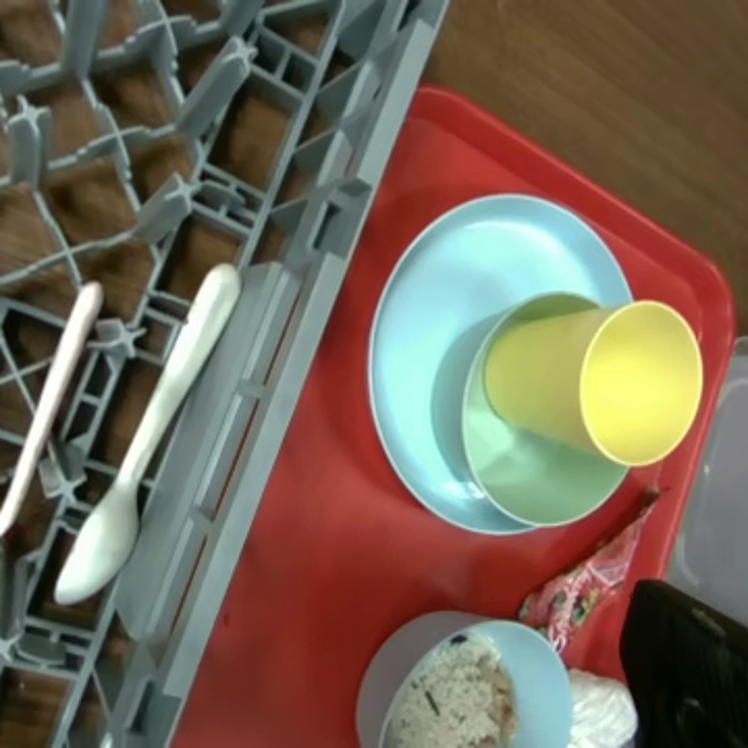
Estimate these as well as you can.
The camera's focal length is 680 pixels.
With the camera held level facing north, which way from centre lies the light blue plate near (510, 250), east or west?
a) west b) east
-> b
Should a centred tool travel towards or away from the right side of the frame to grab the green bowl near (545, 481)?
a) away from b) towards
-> b
